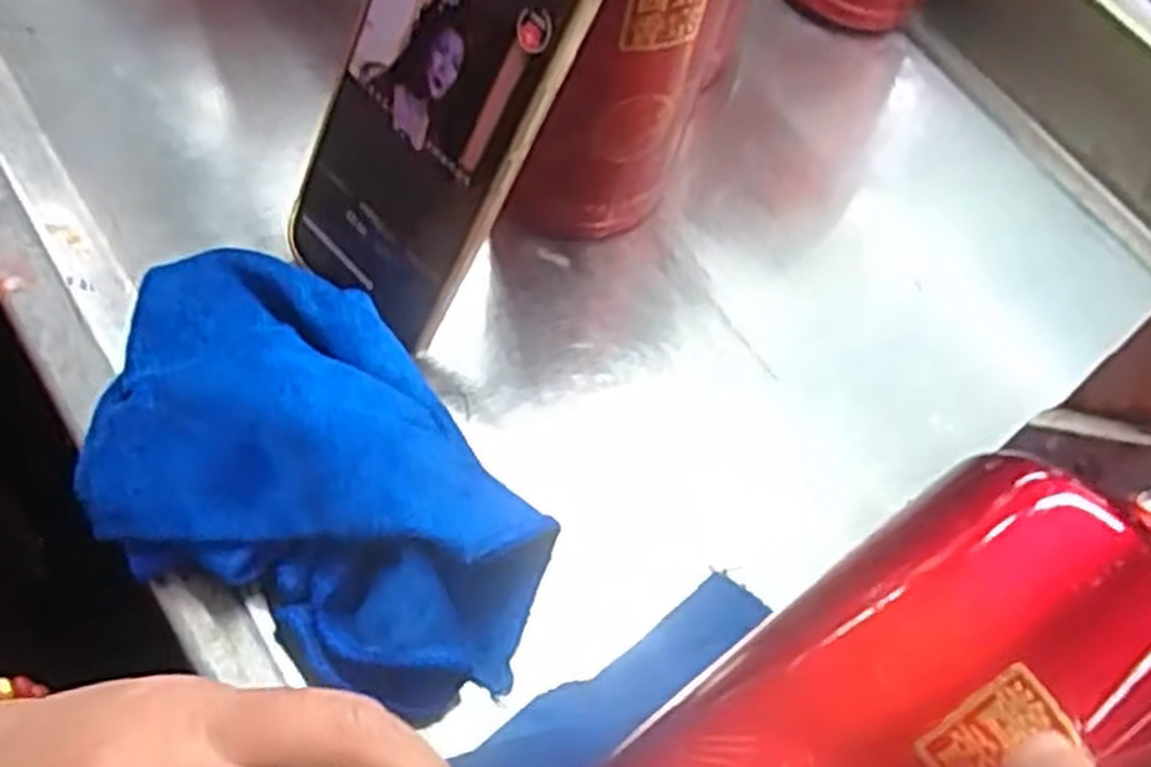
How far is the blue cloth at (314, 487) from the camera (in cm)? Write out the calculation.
Edges: (100, 395), (542, 575)
Physical span ≈ 15.6 cm
Span in the image = sqrt((542 - 100)^2 + (575 - 395)^2) = 477 px
Focal length ≈ 1030 px
Distance from the camera = focal length * physical span / span in the image = 1030 * 15.6 / 477 = 33.7 cm
